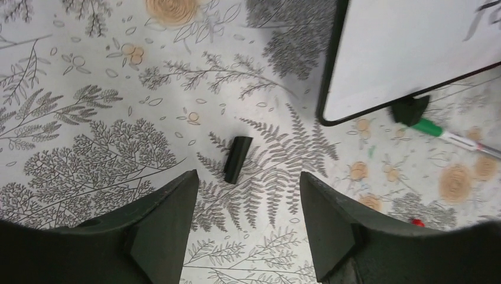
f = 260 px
Distance from the fingertips to the whiteboard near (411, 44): 14 centimetres.
